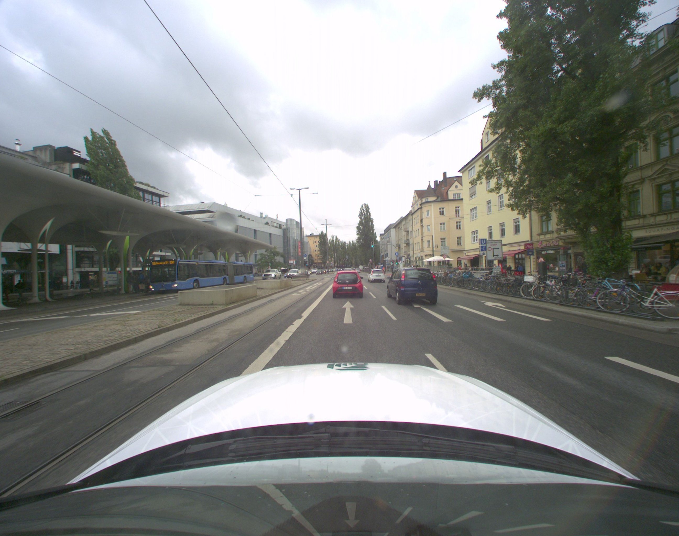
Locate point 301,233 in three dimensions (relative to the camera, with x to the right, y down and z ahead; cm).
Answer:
(-681, -523, 4073)

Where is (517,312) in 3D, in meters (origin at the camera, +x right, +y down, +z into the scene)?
(5.74, 1.52, 8.44)

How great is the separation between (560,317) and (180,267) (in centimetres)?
2512

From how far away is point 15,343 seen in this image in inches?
208

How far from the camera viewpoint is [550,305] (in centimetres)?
923

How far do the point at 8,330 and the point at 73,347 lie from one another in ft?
19.1

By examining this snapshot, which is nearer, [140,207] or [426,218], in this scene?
[140,207]

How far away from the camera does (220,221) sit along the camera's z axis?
260ft

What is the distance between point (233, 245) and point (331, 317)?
43696 mm

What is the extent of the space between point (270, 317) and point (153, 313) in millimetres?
4292

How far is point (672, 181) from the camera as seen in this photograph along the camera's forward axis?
16047 mm

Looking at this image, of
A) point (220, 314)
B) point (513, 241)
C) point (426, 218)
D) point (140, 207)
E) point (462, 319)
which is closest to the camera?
point (462, 319)

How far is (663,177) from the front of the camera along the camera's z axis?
16.4m

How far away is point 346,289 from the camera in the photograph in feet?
42.2

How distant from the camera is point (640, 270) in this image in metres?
16.2

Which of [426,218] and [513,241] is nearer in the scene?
[513,241]

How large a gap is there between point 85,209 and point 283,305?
61.7 feet

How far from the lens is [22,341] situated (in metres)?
5.52

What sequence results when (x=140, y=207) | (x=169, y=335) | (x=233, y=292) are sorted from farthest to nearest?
(x=140, y=207), (x=233, y=292), (x=169, y=335)

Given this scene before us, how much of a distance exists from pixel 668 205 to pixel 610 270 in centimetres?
997

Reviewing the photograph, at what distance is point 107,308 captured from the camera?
42.0ft

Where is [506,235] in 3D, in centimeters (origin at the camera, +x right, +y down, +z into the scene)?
(2084, -390, 3261)

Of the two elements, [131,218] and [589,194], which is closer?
[589,194]
